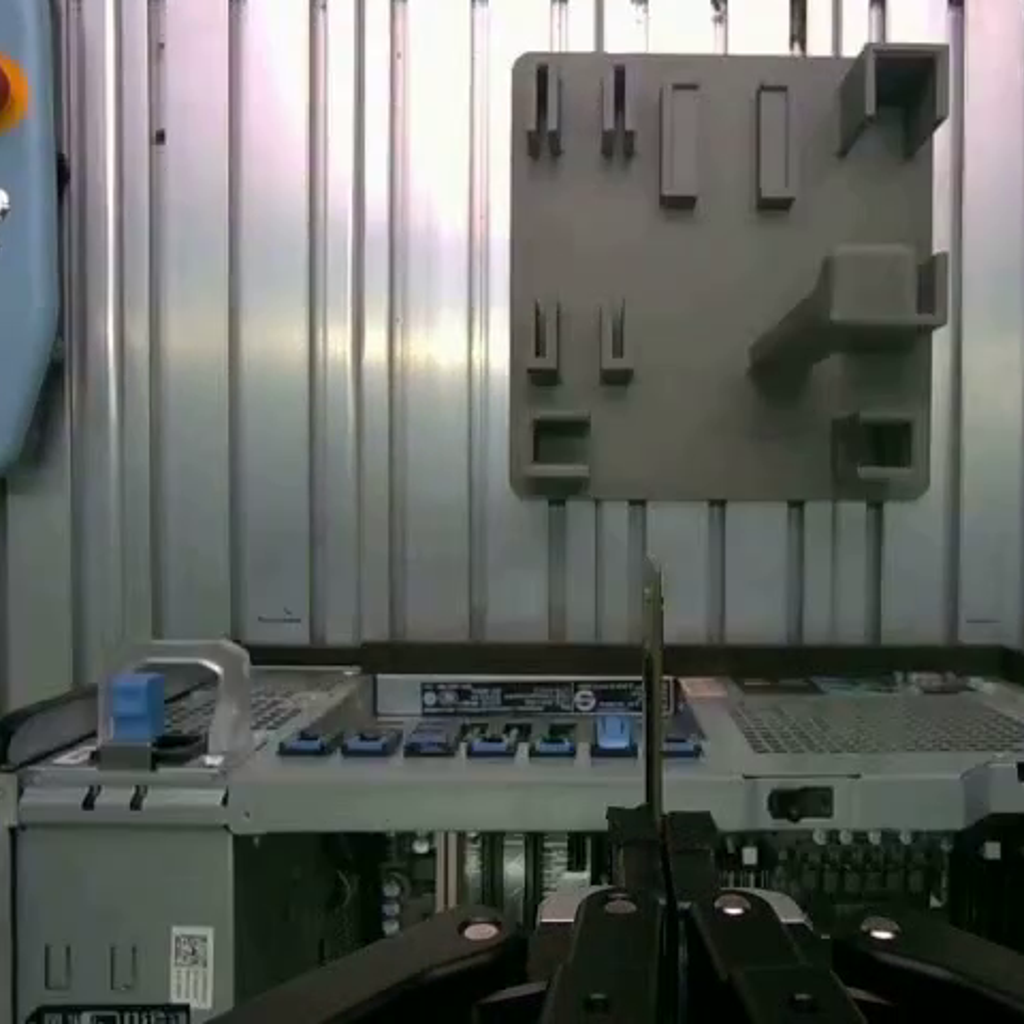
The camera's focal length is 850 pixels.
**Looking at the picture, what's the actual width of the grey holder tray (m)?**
Approx. 0.201 metres

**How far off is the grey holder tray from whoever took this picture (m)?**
Approx. 0.413 metres

